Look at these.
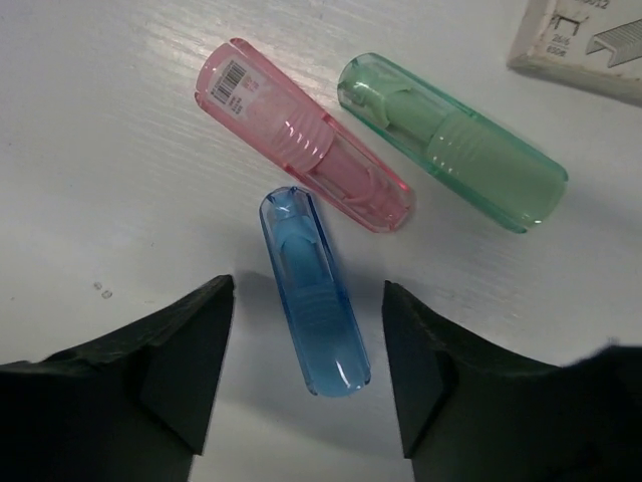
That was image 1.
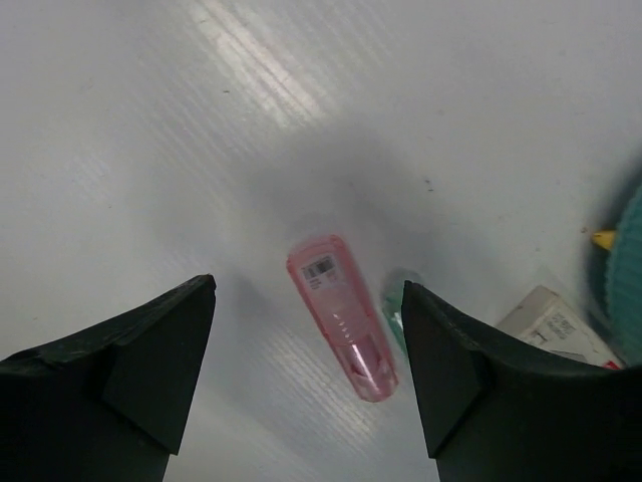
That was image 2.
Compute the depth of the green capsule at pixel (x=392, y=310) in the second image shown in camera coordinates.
7.0 inches
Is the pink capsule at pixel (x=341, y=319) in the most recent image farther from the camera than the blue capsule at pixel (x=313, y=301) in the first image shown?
yes
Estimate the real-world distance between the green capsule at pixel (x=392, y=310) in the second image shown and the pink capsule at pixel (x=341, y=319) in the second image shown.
1.0 inches
